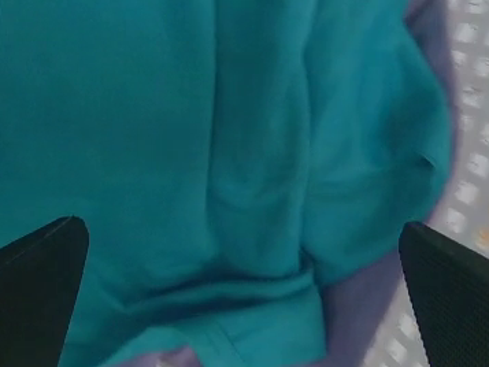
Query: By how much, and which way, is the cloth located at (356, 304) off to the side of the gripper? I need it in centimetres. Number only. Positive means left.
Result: -4.4
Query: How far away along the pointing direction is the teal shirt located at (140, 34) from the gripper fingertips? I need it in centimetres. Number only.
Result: 5.0
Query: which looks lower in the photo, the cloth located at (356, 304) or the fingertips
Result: the cloth located at (356, 304)
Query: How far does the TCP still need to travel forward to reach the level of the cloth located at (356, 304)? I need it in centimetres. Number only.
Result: 0.9
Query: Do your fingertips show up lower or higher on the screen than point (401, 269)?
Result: higher
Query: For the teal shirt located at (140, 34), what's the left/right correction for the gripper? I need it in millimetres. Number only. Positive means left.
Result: 30
